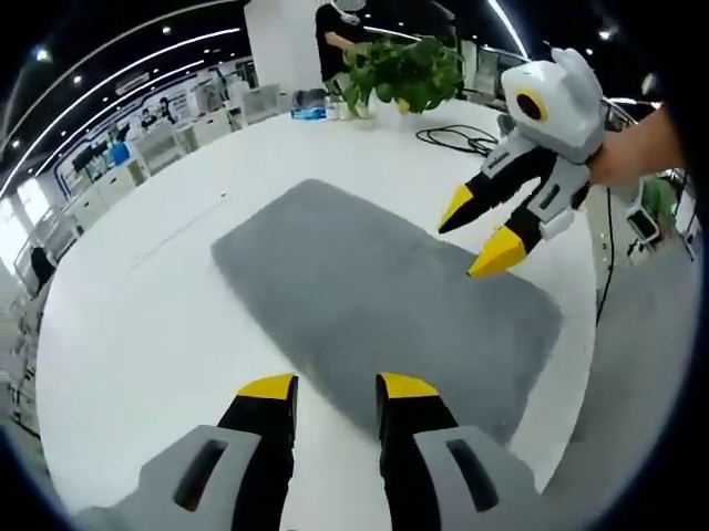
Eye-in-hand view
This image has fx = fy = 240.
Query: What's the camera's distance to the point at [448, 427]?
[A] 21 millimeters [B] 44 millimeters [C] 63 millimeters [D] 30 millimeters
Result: C
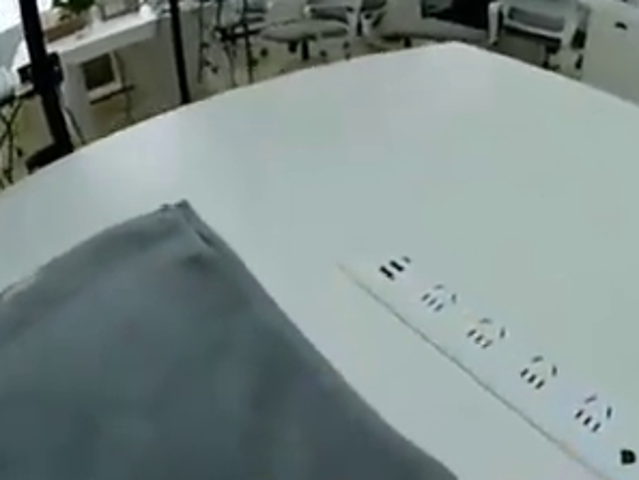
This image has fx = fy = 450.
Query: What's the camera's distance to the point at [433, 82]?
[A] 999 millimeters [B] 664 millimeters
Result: B
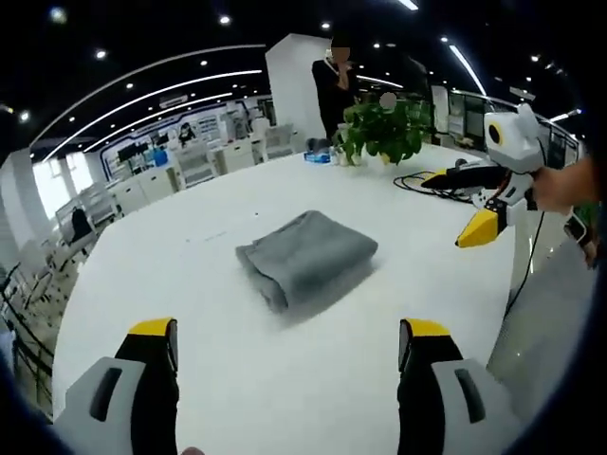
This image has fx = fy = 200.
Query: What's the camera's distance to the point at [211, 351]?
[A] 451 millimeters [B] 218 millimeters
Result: B
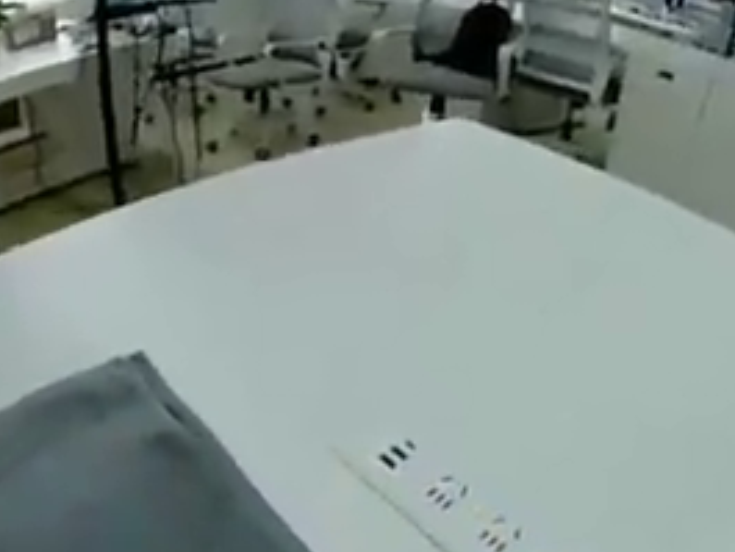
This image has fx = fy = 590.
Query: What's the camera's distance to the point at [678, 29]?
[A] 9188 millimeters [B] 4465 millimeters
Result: B
